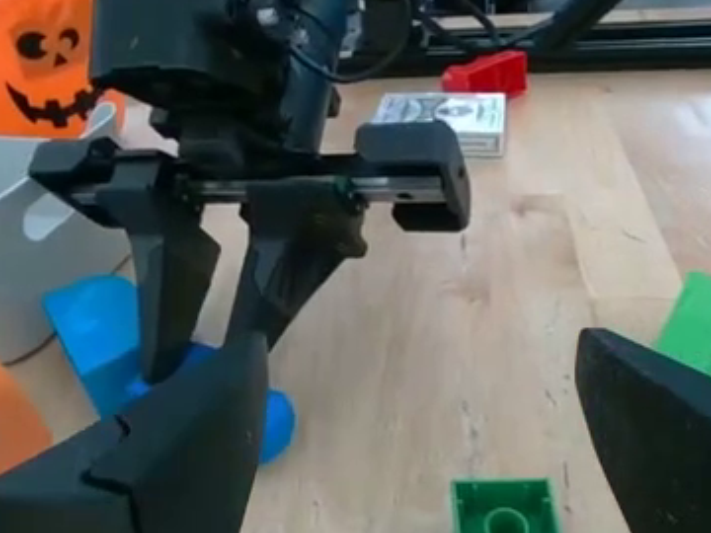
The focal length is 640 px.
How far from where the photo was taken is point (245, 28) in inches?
8.04

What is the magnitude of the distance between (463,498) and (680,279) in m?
0.177

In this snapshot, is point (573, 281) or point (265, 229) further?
point (573, 281)

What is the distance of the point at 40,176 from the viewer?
0.869ft

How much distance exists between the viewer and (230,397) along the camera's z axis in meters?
0.086

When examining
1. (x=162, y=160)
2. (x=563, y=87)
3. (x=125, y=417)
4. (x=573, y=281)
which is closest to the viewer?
(x=125, y=417)

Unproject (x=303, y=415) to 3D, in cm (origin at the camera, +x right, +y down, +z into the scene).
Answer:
(-2.1, 6.1, 26.4)

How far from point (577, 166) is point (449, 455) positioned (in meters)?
0.238

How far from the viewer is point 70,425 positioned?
0.887ft

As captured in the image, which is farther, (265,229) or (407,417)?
(407,417)

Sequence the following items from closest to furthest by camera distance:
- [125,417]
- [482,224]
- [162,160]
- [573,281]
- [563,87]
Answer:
[125,417] < [162,160] < [573,281] < [482,224] < [563,87]

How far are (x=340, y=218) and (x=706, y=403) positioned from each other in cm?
17.1

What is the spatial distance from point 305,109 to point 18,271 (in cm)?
15.0

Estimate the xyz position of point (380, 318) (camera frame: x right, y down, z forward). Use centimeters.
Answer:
(1.2, 2.5, 30.8)

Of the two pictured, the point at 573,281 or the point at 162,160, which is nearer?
the point at 162,160

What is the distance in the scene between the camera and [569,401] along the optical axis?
25.8 centimetres

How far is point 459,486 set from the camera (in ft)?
0.679

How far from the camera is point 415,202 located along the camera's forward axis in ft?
0.779

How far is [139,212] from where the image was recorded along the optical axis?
246 millimetres

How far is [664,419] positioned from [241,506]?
0.059 m

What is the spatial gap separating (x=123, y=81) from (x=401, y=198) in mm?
105

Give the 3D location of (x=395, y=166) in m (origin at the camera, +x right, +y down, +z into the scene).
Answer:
(0.014, -0.036, 0.226)

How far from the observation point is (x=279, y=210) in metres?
0.227
